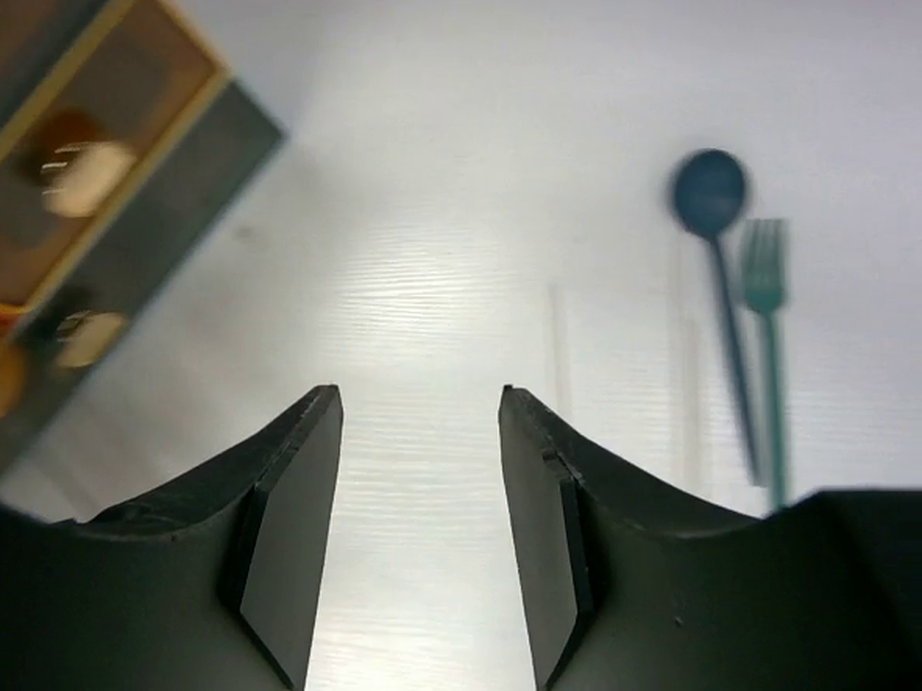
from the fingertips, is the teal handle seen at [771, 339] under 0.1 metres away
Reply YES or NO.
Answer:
NO.
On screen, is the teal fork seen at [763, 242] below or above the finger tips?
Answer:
Above.
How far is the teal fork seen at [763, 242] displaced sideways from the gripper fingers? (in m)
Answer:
Right 0.183 metres.
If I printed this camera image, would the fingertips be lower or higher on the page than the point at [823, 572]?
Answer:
Higher.
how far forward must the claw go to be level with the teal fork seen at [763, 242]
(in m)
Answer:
0.161 metres.
